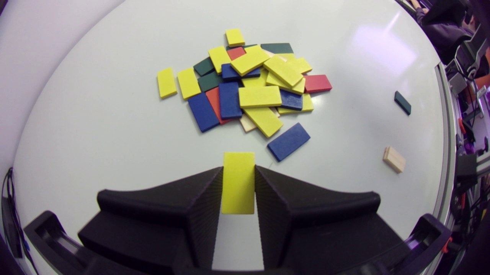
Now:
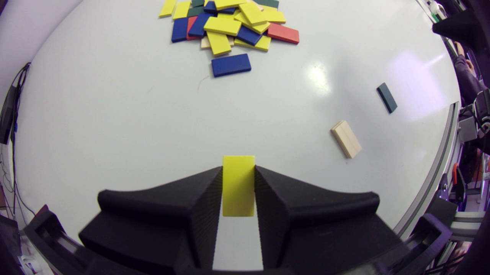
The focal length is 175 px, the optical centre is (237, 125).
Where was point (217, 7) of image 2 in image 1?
[241, 73]
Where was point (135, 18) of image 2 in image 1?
[126, 106]
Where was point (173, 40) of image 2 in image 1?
[202, 129]
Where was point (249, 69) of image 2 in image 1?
[308, 139]
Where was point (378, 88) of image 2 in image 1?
[395, 99]
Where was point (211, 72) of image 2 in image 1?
[272, 157]
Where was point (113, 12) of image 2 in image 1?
[90, 100]
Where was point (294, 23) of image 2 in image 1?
[318, 67]
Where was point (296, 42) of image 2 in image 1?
[329, 88]
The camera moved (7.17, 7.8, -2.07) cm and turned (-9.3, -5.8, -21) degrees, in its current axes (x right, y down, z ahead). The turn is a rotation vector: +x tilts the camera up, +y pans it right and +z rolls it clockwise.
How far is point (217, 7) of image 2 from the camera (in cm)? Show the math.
Match in image 1: (241, 73)
Lens distortion: too large to triangulate
Estimated depth ≈ 18.6 cm
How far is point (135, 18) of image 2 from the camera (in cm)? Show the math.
Match in image 1: (126, 106)
Lens distortion: too large to triangulate
Estimated depth ≈ 21.7 cm
